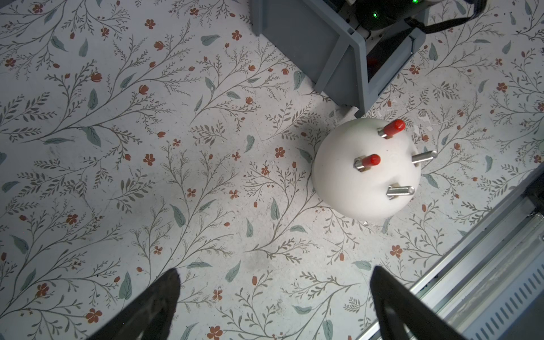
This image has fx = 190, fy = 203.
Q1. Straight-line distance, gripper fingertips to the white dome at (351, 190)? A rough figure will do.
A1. approx. 5 in

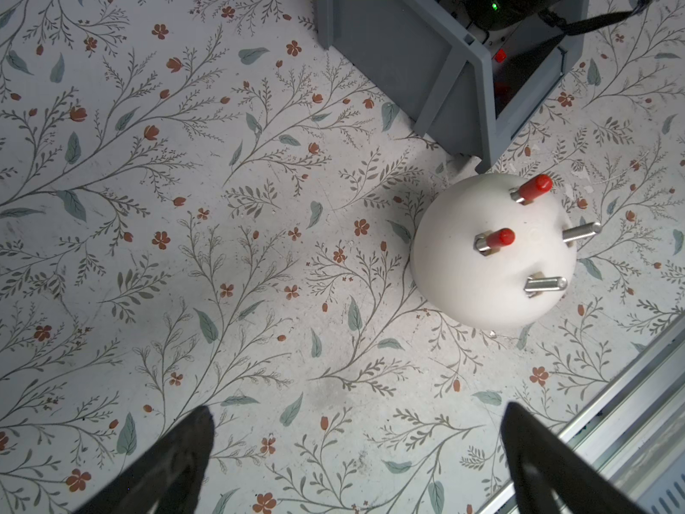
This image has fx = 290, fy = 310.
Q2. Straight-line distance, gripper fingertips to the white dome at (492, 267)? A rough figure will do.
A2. approx. 5 in

